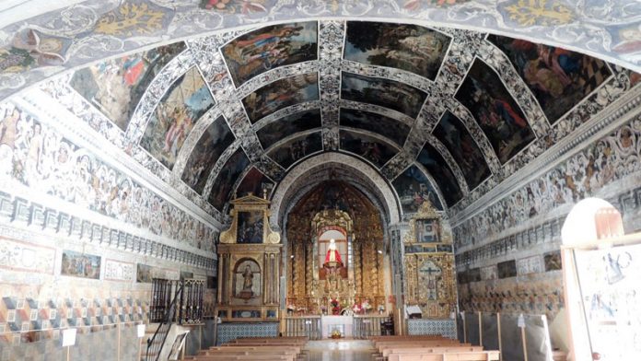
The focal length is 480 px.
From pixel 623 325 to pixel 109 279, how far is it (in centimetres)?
897

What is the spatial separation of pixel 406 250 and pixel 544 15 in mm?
15069

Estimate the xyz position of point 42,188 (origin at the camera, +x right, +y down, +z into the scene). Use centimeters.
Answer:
(-445, 13, 766)

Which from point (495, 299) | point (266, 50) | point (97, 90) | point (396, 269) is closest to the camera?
point (97, 90)

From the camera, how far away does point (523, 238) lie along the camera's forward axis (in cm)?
1258

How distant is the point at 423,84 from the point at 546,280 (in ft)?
20.2

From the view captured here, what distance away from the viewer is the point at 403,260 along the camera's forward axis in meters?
19.5

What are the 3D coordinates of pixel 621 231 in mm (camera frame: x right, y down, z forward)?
(4826, 820, 7672)

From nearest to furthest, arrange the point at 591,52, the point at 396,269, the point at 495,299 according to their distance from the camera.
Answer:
the point at 591,52 → the point at 495,299 → the point at 396,269

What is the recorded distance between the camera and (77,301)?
852 centimetres

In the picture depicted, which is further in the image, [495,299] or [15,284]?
[495,299]

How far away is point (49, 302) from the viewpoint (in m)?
7.68

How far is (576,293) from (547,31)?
3717 millimetres

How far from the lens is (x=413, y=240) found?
19625 mm

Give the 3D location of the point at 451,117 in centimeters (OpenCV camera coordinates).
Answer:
(396, -190, 1443)

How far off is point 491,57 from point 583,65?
2356mm

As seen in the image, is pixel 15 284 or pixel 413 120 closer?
pixel 15 284

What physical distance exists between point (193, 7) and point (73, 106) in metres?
4.36

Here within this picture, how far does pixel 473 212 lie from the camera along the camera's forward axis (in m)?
16.8

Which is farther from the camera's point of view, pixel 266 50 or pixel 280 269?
pixel 280 269

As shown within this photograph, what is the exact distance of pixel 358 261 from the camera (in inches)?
964

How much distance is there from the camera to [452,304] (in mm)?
18703

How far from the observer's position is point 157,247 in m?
12.5
